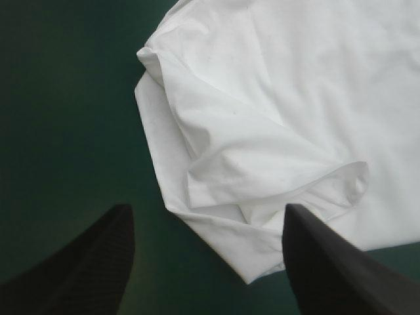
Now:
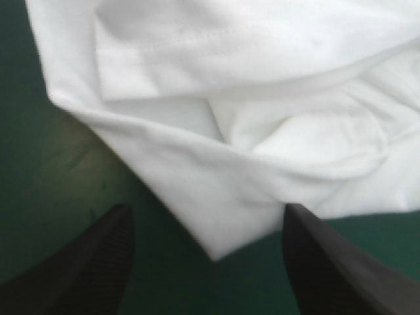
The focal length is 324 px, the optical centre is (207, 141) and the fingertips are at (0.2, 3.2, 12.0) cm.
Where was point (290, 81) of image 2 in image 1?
[273, 196]
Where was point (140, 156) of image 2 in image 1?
[209, 232]
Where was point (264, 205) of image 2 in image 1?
[269, 252]
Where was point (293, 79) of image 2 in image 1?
[274, 195]
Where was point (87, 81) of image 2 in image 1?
[181, 199]
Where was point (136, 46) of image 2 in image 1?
[205, 184]
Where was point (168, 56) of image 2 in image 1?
[220, 187]
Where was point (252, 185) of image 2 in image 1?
[262, 243]
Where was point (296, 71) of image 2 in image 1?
[275, 192]
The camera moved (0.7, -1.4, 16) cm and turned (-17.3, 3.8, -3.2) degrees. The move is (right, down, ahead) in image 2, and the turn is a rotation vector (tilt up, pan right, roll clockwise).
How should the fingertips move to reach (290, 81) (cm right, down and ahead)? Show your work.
Same point in image 1: (273, 196)
Lens distortion: small
Corrected for the turn = (273, 196) rotated by (17.3, -3.8, 3.2) degrees = (250, 100)
Parallax in x = 250 − 290 = -40 px
Pixels from centre = 250 − 207 = 43 px
Depth = (focal length × move right − pixels from centre × move ahead) / parallax = (324 × 0.7 − 43 × 16) / (-40) = (226.8 − 688) / (-40) = -461.2 / (-40) = 11.5 cm
Right of the camera = (x − centre x) × depth / focal length = (290 − 207) × 11.5 / 324 = 2.9 cm
Down from the camera = (y − centre y) × depth / focal length = (81 − 141) × 11.5 / 324 = -2.1 cm
Offset = (right, down, depth) − fingertips = (2.9, -2.1, 11.5) − (0.2, 3.2, 12.0) = (2.7, -5.3, -0.5) cm
Would the fingertips close on that exact spot? no
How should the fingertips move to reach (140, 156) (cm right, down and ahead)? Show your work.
Same point in image 1: (209, 232)
Lens distortion: small
Corrected for the turn = (209, 232) rotated by (17.3, -3.8, 3.2) degrees = (185, 131)
Parallax in x = 185 − 140 = 45 px
Pixels from centre = 185 − 207 = -22 px
Depth = (focal length × move right − pixels from centre × move ahead) / parallax = (324 × 0.7 − (-22) × 16) / 45 = (226.8 − (-352)) / 45 = 578.8 / 45 = 12.9 cm
Right of the camera = (x − centre x) × depth / focal length = (140 − 207) × 12.9 / 324 = -2.7 cm
Down from the camera = (y − centre y) × depth / focal length = (156 − 141) × 12.9 / 324 = 0.6 cm
Offset = (right, down, depth) − fingertips = (-2.7, 0.6, 12.9) − (0.2, 3.2, 12.0) = (-2.9, -2.6, 0.9) cm
Would the fingertips close on that exact spot? no
